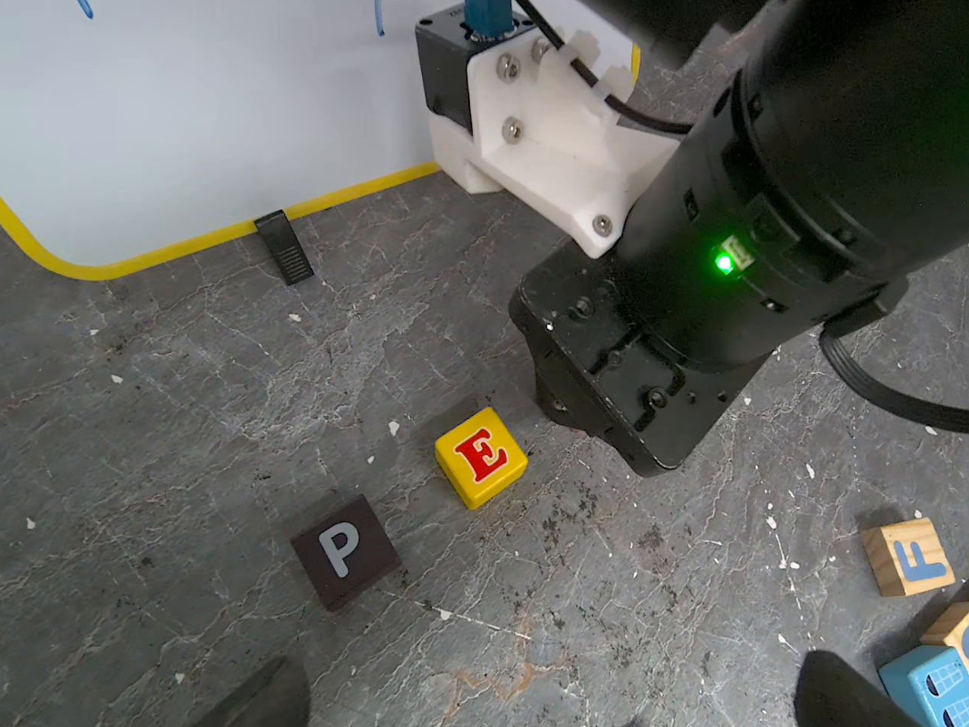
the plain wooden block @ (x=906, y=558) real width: 0.033 m
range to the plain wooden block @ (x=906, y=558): 0.236 m
